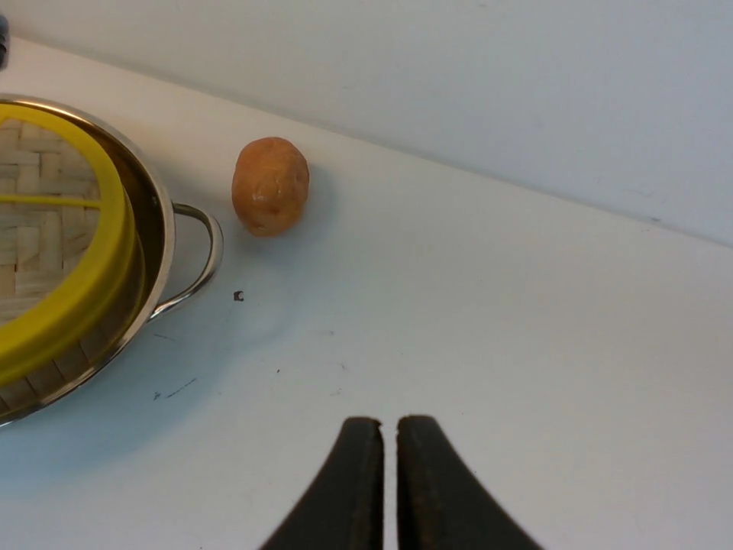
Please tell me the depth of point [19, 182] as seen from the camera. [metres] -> 0.456 metres
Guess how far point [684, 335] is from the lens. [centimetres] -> 59.1 centimetres
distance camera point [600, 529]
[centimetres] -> 48.9 centimetres
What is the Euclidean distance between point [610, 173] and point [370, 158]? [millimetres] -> 217 millimetres
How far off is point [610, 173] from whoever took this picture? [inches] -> 24.6 inches
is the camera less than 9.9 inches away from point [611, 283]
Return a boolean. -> false
